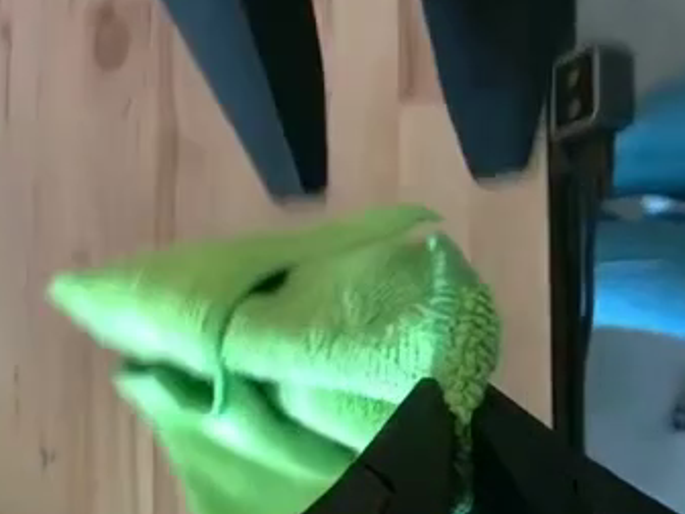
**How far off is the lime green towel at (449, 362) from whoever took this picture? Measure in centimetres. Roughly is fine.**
11cm.

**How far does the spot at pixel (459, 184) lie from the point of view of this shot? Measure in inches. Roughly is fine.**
15in.

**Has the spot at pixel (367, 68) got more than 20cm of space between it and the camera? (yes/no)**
Yes.

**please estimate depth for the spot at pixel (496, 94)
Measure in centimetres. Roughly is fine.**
11cm.

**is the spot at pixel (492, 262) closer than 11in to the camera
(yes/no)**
No.

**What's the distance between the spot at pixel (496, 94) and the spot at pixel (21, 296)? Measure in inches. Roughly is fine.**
12in.

